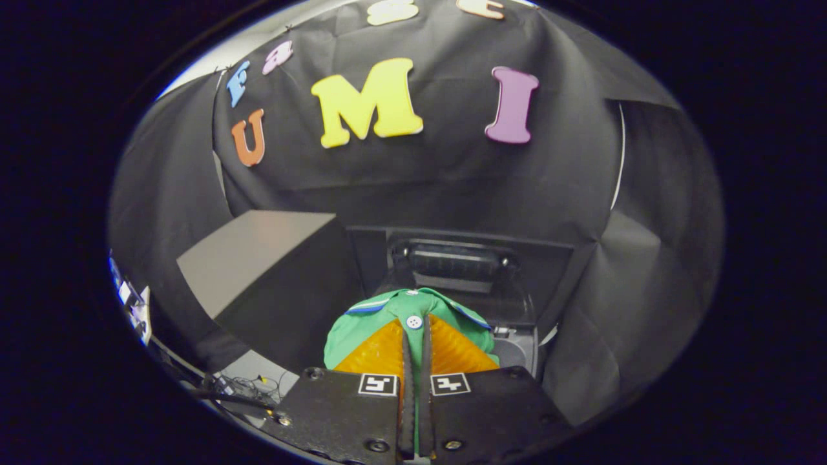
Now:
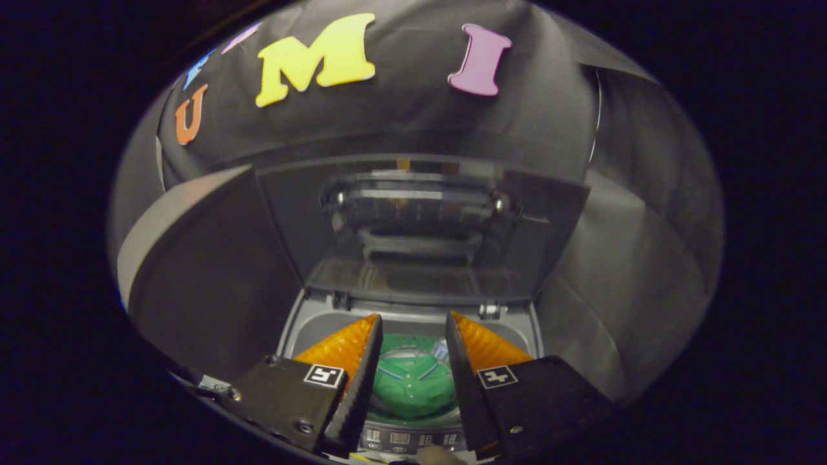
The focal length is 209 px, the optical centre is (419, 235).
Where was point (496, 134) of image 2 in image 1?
[529, 179]
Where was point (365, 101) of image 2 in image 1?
[417, 152]
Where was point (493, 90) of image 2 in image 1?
[526, 137]
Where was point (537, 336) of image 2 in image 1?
[535, 354]
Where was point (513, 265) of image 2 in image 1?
[519, 299]
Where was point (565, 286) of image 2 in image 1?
[584, 315]
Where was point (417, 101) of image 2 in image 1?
[461, 152]
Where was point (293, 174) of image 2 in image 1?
[373, 232]
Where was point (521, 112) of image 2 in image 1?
[550, 157]
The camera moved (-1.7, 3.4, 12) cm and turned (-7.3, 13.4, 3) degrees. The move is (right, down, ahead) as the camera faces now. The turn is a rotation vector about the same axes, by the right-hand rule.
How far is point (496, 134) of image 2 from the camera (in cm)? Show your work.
Same point in image 1: (529, 179)
Lens distortion: too large to triangulate
Depth ≈ 49.6 cm
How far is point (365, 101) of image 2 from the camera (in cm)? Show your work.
Same point in image 1: (417, 152)
Lens distortion: too large to triangulate
Depth ≈ 40.6 cm
